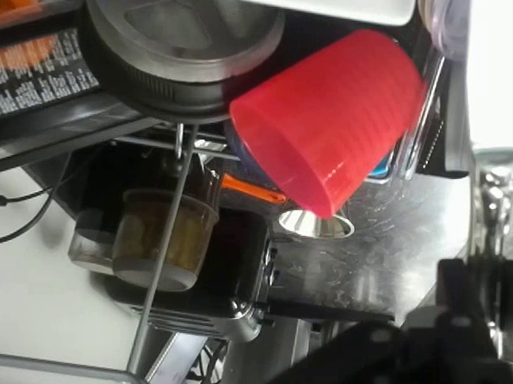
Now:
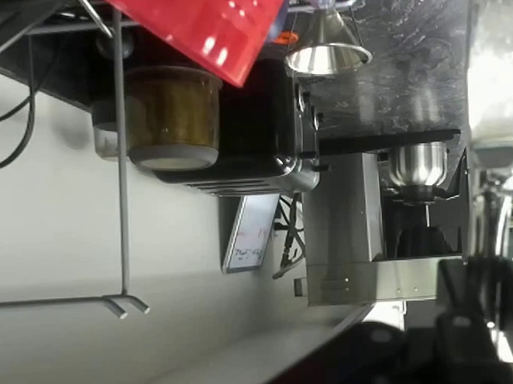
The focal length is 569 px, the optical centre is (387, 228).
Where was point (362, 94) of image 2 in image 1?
[319, 262]
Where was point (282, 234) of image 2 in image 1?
out of view
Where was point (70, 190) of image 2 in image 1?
[28, 284]
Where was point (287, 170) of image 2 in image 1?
[238, 315]
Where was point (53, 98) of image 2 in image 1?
[48, 196]
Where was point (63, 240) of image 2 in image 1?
[1, 332]
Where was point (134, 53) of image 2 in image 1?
[151, 176]
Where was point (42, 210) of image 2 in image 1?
out of view
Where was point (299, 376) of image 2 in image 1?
on the gripper
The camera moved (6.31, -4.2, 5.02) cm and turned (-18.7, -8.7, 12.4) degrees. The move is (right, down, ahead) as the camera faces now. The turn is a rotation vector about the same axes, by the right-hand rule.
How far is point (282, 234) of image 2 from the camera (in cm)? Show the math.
Same point in image 1: out of view, so can't triangulate
Depth by eye ≈ 162.5 cm
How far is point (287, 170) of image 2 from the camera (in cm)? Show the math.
Same point in image 1: (238, 315)
Lens distortion: small
With the camera's turn undone = (238, 315) rotated by (18.7, 8.7, -12.4) degrees = (329, 149)
Disparity in x = 329 - 287 = 42 px
Pixels from centre = 329 - 387 = -58 px
Depth = (focal length · move right - pixels from centre · move ahead) / disparity = (569 · 6.31 - (-58) · 5.02) / 42 = (3590.39 - (-291.16)) / 42 = 3881.55 / 42 = 92.4 cm
